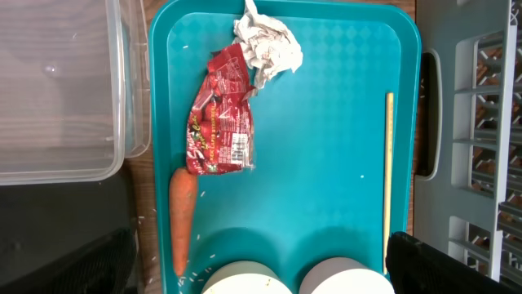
Query: Suppose a hand presses on the camera-view left side of the carrot and shoves it sideways; will the carrot go away from the gripper or toward the gripper?
Result: toward the gripper
Query: Which of the snack wrapper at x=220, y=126 or the carrot sits with a smaller gap to the image's upper border?
Result: the snack wrapper
Query: Swiping the carrot away from the gripper: right or left, from the camera's view?
Result: left
